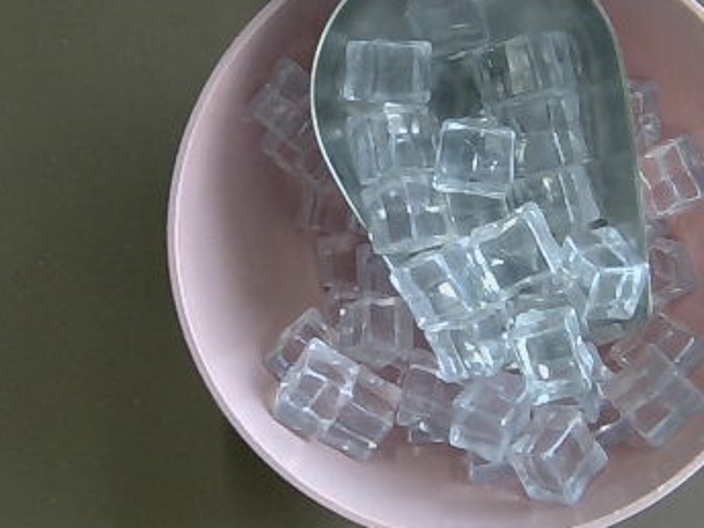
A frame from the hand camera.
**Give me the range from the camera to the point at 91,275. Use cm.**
approximately 40.3 cm

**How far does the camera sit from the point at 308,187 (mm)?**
approximately 364 mm

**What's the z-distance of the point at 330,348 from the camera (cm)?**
approximately 33.3 cm

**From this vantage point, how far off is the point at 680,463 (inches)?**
approximately 11.5 in

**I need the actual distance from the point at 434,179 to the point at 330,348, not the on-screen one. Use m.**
approximately 0.072 m

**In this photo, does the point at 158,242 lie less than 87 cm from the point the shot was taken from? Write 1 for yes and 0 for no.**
1

